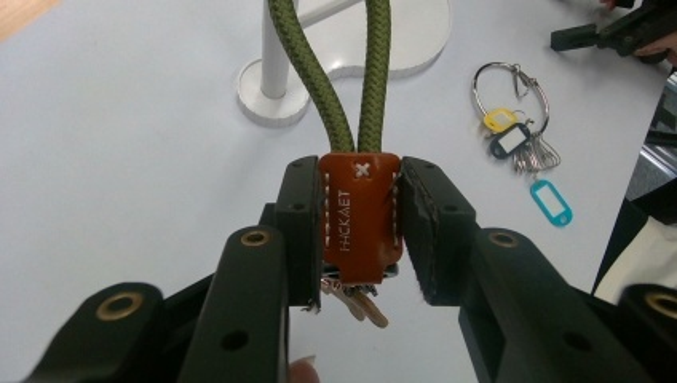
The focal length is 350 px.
[request] How far away does point (x=85, y=296) sit from the point where this was shot?
[reply] 0.224m
[request] Give me the range from the camera to the keys @ (x=356, y=296).
[reply] 0.111m
[request] Check whether point (x=483, y=189) lies at a greater depth than point (x=186, y=321).
[reply] yep
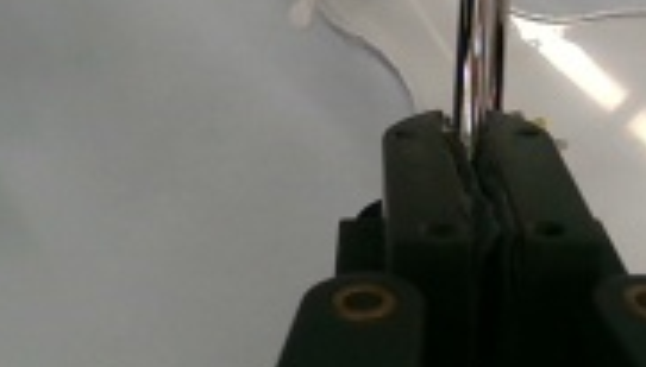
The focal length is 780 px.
[request] How far away does point (x=215, y=37) sit from the point where this was shot?
[reply] 0.344m
[request] Give me the range from the camera to point (x=533, y=83).
[reply] 0.294m
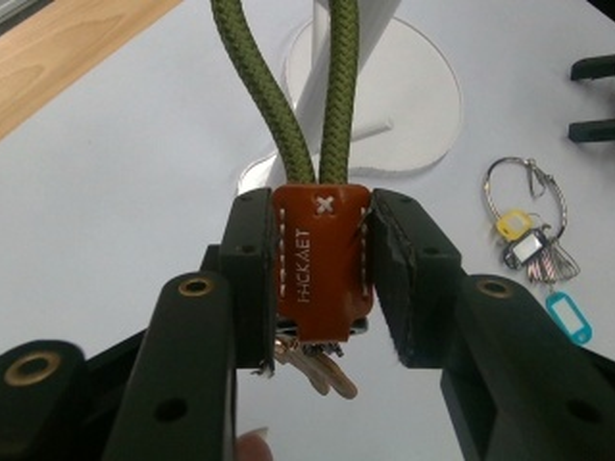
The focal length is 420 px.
[request] How far away does point (x=50, y=145) sit from the point where this was shot?
[reply] 0.297m
[request] Give me the range from the camera to point (x=391, y=171).
[reply] 0.353m
